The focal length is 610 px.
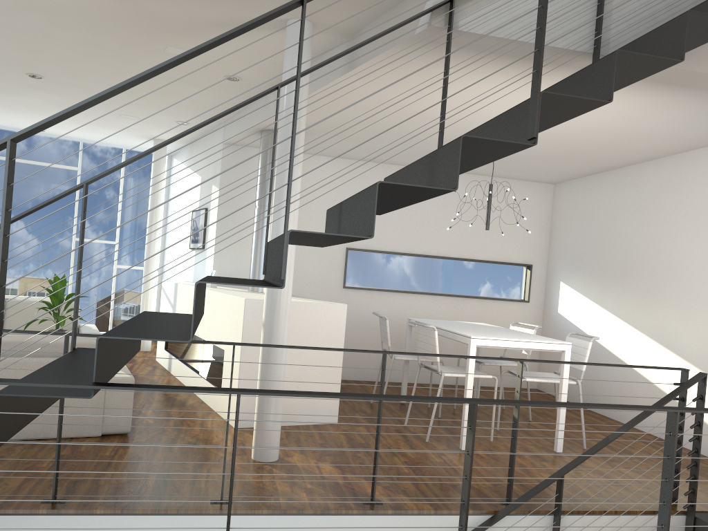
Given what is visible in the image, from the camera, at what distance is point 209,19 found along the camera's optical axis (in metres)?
3.40

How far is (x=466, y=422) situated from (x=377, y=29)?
2376mm

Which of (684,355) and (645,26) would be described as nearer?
(645,26)

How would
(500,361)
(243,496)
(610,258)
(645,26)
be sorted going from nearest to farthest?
(243,496) → (645,26) → (500,361) → (610,258)

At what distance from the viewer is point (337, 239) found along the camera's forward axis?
6.49 feet

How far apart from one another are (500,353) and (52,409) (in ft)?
14.6

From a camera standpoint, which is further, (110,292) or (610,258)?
(110,292)

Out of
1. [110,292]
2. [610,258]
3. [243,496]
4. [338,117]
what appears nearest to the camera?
[243,496]

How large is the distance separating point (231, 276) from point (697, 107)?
159 inches

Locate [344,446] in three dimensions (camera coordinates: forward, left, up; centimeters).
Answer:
(376, 6, -101)

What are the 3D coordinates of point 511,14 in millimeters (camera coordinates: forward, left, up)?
(2835, -731, 1237)

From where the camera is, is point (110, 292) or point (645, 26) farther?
point (110, 292)

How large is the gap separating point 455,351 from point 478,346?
251 centimetres

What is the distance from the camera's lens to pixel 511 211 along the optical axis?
646cm

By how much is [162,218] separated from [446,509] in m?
6.17

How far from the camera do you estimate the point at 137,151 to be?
25.7ft

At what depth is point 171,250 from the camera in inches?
298

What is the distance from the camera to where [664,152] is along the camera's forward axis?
4.75 m

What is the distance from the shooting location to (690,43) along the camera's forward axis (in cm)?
223

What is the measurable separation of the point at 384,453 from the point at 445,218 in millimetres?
3228

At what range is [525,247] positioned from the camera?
651 centimetres

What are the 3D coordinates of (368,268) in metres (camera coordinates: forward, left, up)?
(6.25, -0.14, 0.13)

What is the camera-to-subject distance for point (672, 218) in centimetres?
477
